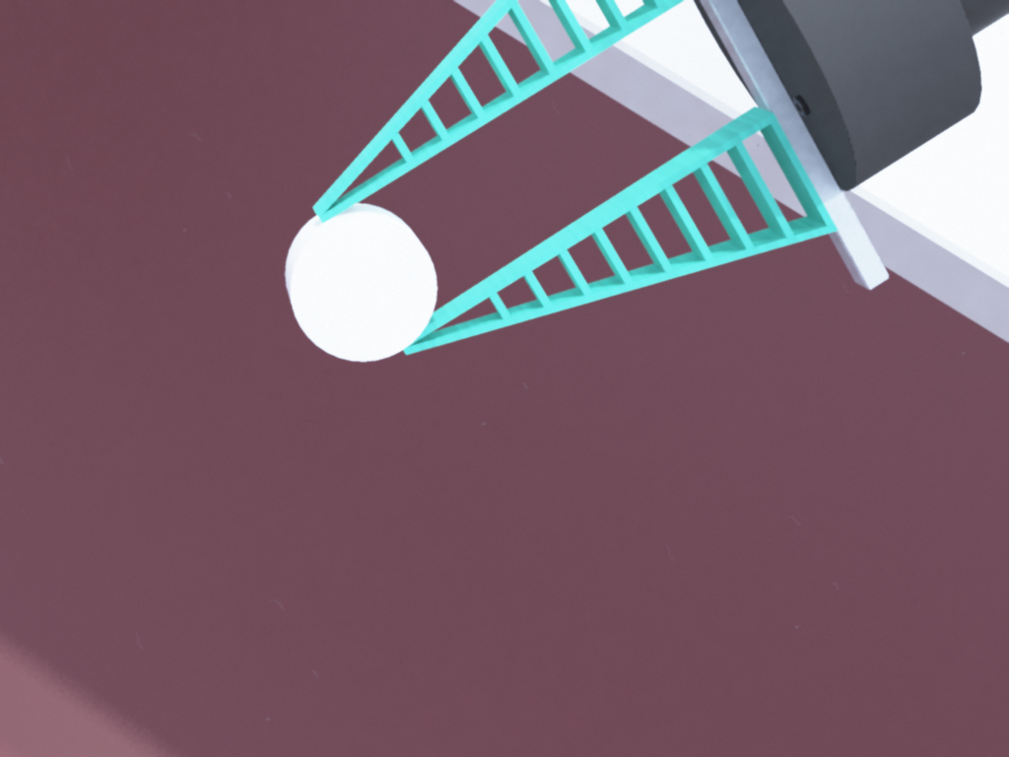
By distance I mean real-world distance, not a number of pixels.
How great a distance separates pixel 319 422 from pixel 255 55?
0.274m

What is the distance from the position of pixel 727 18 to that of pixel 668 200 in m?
0.043

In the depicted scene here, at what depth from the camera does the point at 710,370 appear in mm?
1295

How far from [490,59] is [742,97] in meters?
0.203

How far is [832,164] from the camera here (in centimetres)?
45.3

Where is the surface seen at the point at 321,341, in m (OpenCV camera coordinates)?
(-0.040, -0.008, 0.441)

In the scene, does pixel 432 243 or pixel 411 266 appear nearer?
pixel 411 266

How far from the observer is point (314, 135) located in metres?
1.331

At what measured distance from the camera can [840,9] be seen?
0.411m

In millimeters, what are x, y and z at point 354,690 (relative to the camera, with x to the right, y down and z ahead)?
(-88, 184, 1175)

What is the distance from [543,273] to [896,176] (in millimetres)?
692

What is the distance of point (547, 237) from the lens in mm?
1321

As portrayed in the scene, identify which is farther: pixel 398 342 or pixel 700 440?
pixel 700 440

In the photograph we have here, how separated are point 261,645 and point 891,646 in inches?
15.17

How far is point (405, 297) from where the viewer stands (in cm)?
44.2

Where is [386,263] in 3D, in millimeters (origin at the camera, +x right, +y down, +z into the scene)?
(-26, -25, 440)

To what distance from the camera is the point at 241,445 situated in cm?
123.1

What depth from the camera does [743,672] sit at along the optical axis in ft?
3.971

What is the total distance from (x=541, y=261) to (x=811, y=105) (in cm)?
6.9

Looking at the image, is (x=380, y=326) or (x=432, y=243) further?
(x=432, y=243)

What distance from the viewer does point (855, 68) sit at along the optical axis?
16.35 inches
